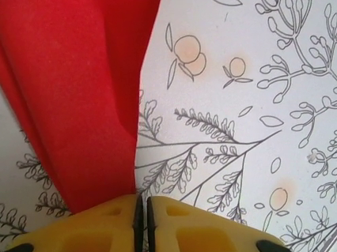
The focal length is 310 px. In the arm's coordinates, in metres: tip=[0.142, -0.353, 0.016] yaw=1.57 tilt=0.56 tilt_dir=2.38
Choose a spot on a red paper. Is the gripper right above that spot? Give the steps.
Red paper: at (65, 25)
Spot straight below the gripper: (141, 206)
Error right in the image ~ -0.022 m
Error up in the image ~ 0.054 m
Image right, in the arm's axes = (cos(yaw), sin(yaw)) = (cos(1.57), sin(1.57)) = (0.001, 1.000)
Image up, in the arm's axes = (-sin(yaw), cos(yaw)) = (-1.000, 0.001)
Move = error right * image right + error up * image up = -0.022 * (0.001, 1.000) + 0.054 * (-1.000, 0.001) = (-0.054, -0.022) m
Target = tip + move = (0.142, -0.353) + (-0.054, -0.022) = (0.088, -0.375) m
Length of the move = sqrt((-0.054)**2 + (-0.022)**2) = 0.058 m
Lined up (within 0.02 m)? 0.058 >= 0.02, so no
